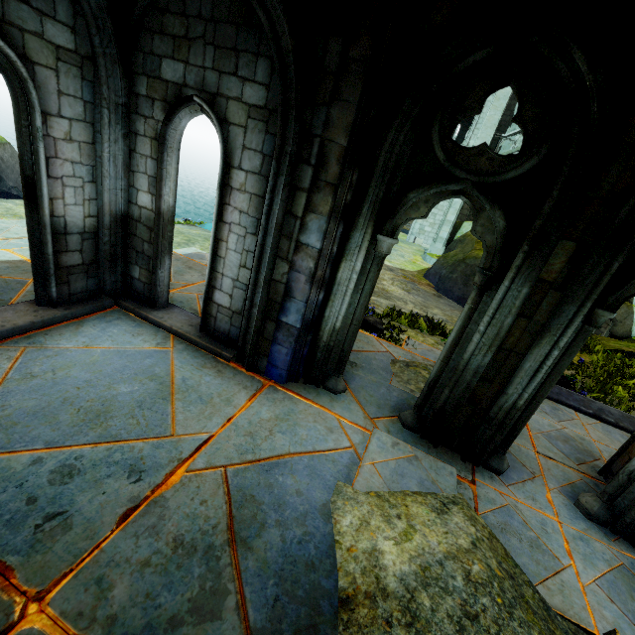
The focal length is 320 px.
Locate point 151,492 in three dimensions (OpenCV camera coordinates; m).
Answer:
(-1.36, 1.44, 2.61)

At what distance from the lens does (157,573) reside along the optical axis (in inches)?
84.6

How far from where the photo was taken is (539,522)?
342cm

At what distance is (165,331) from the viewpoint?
4.66 metres

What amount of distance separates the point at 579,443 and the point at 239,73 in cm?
686

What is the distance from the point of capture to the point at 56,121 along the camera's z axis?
3.48 meters

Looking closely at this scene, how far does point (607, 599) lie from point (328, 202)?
14.8ft

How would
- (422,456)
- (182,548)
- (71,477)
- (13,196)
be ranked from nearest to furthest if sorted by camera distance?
(182,548) → (71,477) → (422,456) → (13,196)

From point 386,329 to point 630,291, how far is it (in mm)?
4487

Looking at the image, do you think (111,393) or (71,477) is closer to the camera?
(71,477)

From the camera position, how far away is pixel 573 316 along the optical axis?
10.0 feet

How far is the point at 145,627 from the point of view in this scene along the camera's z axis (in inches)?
75.2

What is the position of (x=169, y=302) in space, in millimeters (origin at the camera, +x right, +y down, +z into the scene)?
(-2557, -265, 5473)

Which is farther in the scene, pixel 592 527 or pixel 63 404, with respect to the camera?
pixel 592 527

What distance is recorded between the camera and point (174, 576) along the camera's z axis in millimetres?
2158

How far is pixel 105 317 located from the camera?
15.1 ft

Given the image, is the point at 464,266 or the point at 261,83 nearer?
the point at 261,83

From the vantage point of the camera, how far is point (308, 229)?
3.50 m

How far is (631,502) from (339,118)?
512 cm

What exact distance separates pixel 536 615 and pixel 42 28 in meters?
6.74

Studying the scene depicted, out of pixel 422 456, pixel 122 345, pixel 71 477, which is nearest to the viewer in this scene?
pixel 71 477

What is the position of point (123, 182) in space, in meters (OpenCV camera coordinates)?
(-2.62, -1.83, 4.29)

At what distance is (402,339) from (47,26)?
6713mm
